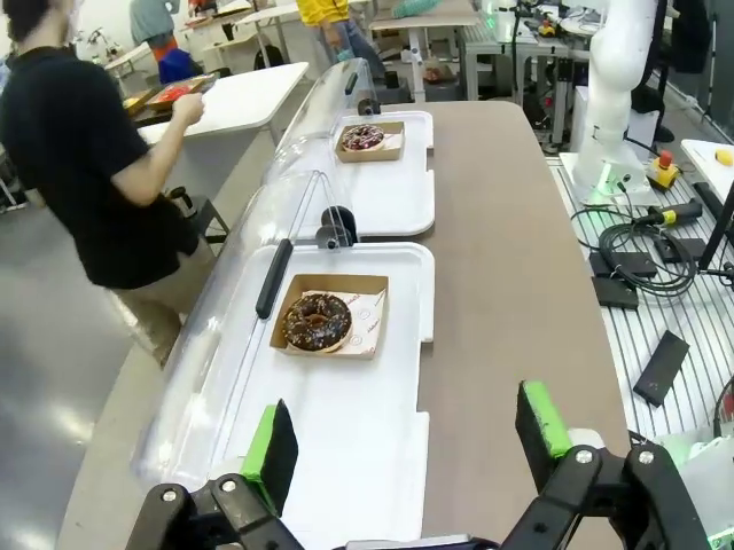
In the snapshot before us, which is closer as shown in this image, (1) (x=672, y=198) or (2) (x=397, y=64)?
(1) (x=672, y=198)

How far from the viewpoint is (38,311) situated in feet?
6.654

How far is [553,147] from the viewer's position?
2451 mm

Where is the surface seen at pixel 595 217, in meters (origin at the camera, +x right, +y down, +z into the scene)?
(0.538, -0.149, 0.865)

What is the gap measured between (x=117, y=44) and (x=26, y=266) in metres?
2.466

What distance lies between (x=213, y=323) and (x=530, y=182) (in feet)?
2.072

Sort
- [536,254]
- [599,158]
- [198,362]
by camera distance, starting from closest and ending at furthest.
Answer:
[198,362] → [536,254] → [599,158]

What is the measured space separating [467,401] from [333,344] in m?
0.183

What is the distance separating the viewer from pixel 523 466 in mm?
412

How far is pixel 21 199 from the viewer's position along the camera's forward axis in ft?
10.307

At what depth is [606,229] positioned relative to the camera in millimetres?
821

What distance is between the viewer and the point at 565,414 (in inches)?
17.45

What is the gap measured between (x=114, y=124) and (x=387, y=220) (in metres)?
0.519

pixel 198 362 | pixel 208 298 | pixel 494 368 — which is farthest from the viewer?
pixel 494 368

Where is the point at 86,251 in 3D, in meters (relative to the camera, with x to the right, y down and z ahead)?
(-0.591, -0.062, 0.743)

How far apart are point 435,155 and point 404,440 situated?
2.000 feet

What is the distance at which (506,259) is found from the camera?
2.040ft

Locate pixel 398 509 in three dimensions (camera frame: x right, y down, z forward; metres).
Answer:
(0.035, 0.241, 0.393)

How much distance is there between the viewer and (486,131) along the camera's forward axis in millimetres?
899

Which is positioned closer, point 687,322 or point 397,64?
point 687,322

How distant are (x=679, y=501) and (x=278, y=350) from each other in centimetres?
50.3

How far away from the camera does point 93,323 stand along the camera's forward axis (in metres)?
1.887

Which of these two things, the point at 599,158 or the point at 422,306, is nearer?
the point at 422,306
